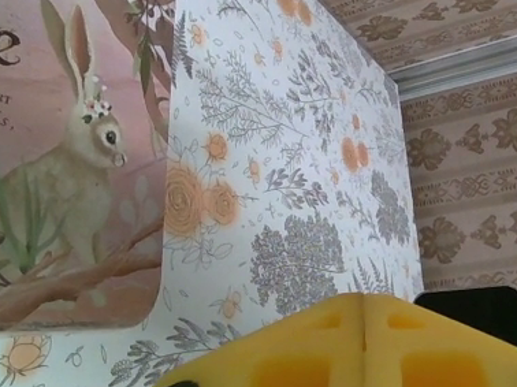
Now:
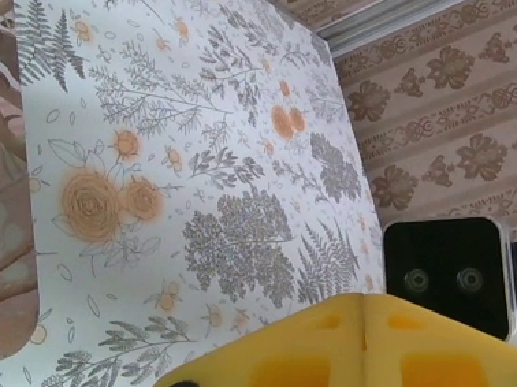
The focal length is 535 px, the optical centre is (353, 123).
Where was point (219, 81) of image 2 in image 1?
[301, 104]
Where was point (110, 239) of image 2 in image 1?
[190, 237]
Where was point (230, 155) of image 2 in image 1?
[301, 177]
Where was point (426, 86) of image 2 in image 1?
[488, 144]
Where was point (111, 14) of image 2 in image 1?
[221, 23]
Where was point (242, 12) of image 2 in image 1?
[329, 42]
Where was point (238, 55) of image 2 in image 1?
[320, 82]
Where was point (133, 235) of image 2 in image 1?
[210, 237]
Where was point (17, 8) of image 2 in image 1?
hidden
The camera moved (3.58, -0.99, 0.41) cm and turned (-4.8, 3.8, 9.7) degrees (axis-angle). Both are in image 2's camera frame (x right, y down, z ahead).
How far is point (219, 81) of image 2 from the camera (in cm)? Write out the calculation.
In image 1: (301, 104)
Lens distortion: small
With the camera's turn undone = (301, 104) rotated by (4.8, -3.8, -9.7) degrees = (258, 71)
Parallax in x = 258 − 219 = 39 px
Pixels from centre = 258 − 353 = -95 px
Depth = (focal length × move right − pixels from centre × move ahead) / parallax = (535 × 3.58 − (-95) × 0.41) / 39 = (1915.3 − (-38.95)) / 39 = 1954.25 / 39 = 50.1 cm
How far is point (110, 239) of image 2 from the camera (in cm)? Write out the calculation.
In image 1: (190, 237)
Lens distortion: small
With the camera's turn undone = (190, 237) rotated by (4.8, -3.8, -9.7) degrees = (172, 222)
Parallax in x = 172 − 110 = 62 px
Pixels from centre = 172 − 353 = -181 px
Depth = (focal length × move right − pixels from centre × move ahead) / parallax = (535 × 3.58 − (-181) × 0.41) / 62 = (1915.3 − (-74.21)) / 62 = 1989.51 / 62 = 32.1 cm
